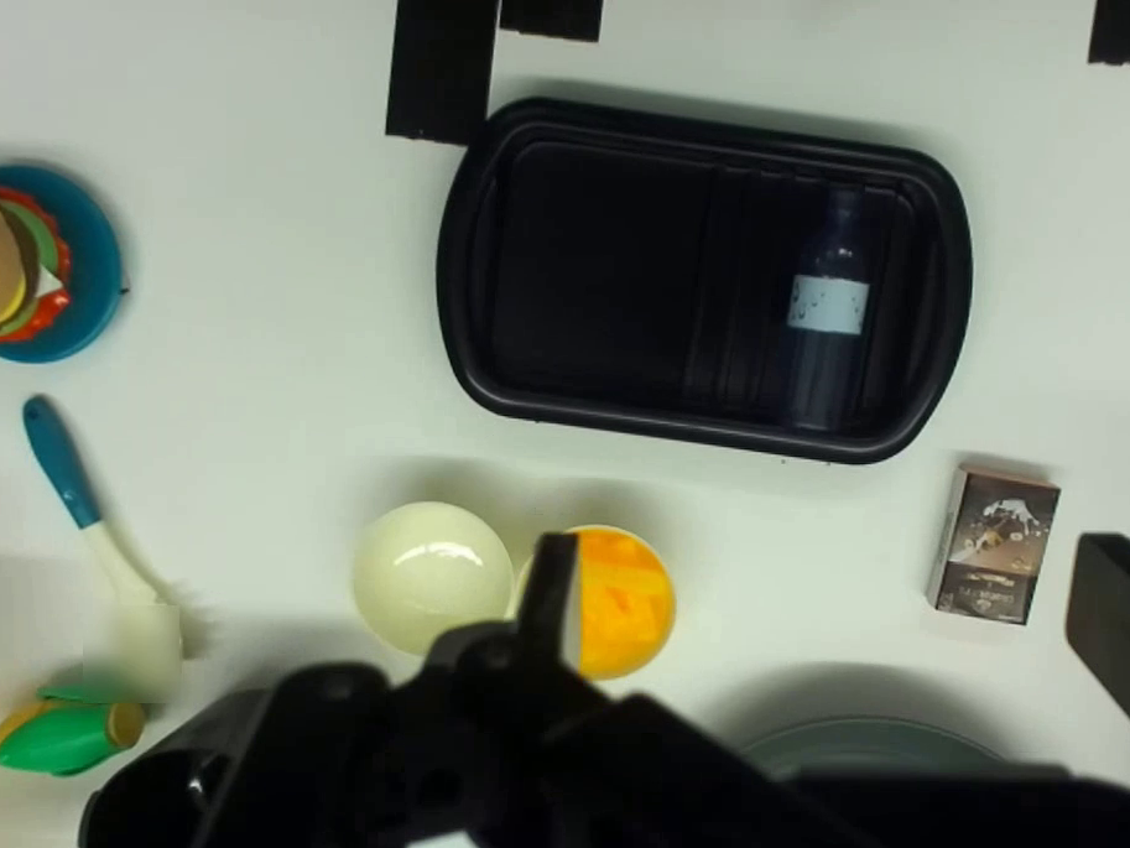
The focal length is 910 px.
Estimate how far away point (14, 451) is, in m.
0.500
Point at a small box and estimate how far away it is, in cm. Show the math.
Position in the image: (995, 546)
Endpoints: (977, 618), (1009, 475)
Span in pixels = sqrt((1009 - 977)^2 + (618 - 475)^2) = 147 px
Actual span ≈ 7.8 cm
Depth = focal length * actual span / span in pixels = 910 * 7.8 / 147 = 48.3 cm
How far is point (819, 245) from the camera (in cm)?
44.3
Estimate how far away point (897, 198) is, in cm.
44.6
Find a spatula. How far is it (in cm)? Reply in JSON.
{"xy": [99, 534], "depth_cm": 49.7}
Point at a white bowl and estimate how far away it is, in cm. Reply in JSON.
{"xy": [624, 599], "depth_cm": 46.9}
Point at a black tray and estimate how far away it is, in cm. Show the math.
Position in the image: (593, 279)
Endpoints: (438, 244), (966, 319)
Span in pixels = sqrt((966 - 438)^2 + (319 - 244)^2) = 533 px
Actual span ≈ 26.0 cm
Depth = focal length * actual span / span in pixels = 910 * 26.0 / 533 = 44.4 cm
